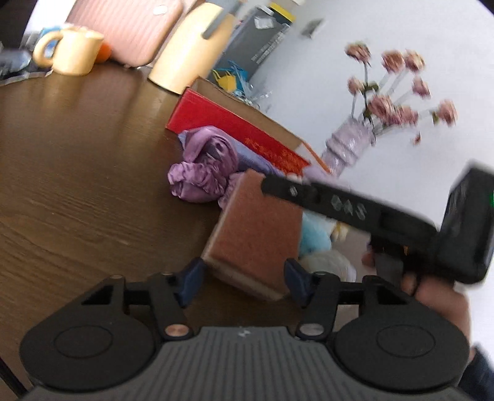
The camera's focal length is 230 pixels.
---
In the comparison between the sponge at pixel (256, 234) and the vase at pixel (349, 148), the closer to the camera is the sponge.
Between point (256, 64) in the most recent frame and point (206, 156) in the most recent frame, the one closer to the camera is point (206, 156) in the most recent frame.
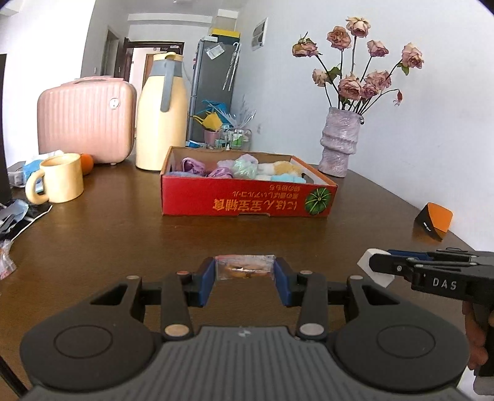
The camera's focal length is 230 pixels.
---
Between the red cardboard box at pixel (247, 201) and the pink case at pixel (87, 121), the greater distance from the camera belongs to the pink case.
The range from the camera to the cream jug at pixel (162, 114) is 49.8 centimeters.
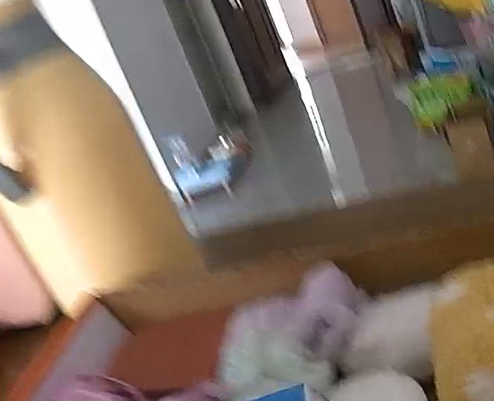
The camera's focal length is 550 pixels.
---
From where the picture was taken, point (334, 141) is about 303.1 centimeters away.
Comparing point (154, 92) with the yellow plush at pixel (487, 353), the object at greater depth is point (154, 92).
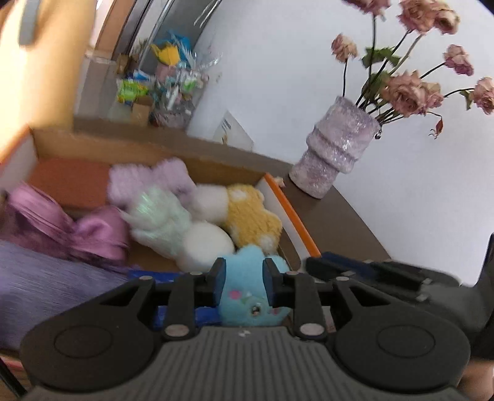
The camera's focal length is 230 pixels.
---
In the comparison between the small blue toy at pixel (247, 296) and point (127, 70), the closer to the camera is the small blue toy at pixel (247, 296).
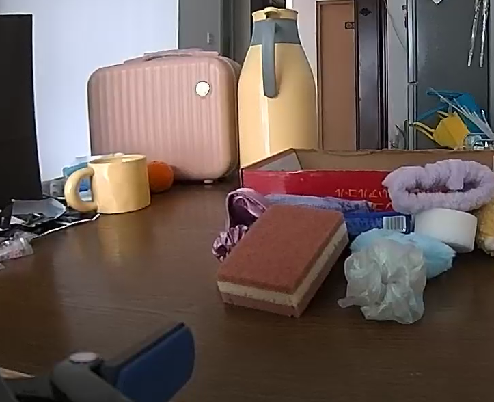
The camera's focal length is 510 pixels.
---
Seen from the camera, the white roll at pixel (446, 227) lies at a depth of 42.9 centimeters.
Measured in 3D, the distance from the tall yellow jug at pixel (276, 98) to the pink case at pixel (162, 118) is 23.4 centimeters.
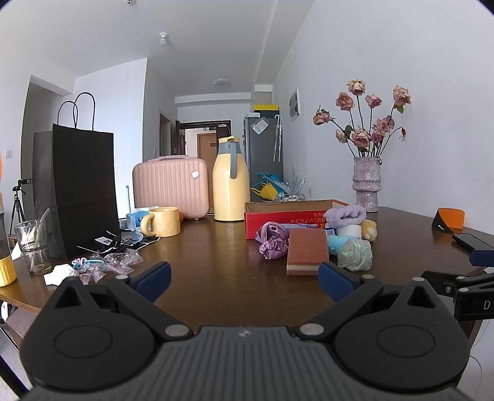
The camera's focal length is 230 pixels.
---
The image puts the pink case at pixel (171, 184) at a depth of 83.2 centimeters.
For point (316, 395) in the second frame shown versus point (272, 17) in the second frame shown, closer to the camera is point (316, 395) in the second frame shown.
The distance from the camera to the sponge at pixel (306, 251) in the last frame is 37.7 centimeters.
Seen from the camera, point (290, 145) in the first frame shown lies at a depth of 60.3 centimeters.
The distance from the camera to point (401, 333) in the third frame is 27.5 centimeters.
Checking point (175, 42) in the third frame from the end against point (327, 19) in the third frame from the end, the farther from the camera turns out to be point (175, 42) in the third frame from the end.
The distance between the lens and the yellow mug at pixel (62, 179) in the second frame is 33.0 centimeters.
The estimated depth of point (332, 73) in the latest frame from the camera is 147.2 centimeters.
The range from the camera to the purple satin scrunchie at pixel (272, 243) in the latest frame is 44.1 centimeters.
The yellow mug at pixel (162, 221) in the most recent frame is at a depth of 63.0 centimeters.
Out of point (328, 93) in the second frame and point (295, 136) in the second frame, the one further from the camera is point (295, 136) in the second frame.
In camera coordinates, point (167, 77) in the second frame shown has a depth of 43.5 centimeters.
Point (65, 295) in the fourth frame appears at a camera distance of 10.7 centimeters.
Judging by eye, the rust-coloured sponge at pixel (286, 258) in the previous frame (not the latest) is 37.9 centimeters from the camera.
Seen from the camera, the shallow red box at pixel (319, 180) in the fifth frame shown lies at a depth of 58.3 centimeters.
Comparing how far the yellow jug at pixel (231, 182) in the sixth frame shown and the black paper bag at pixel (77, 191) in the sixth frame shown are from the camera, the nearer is the black paper bag.
